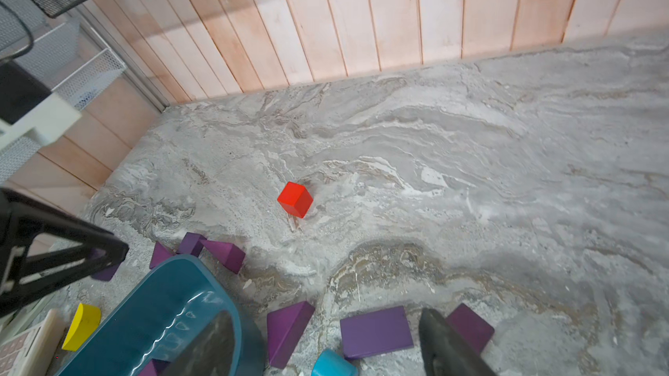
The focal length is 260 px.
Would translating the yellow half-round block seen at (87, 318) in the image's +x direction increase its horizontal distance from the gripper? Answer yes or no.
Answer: no
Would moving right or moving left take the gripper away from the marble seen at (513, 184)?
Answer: left
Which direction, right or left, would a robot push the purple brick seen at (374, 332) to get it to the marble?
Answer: right
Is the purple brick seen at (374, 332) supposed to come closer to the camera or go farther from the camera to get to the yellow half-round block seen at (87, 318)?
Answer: farther
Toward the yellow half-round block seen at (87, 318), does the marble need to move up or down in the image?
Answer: down
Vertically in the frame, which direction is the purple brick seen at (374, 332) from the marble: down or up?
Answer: down
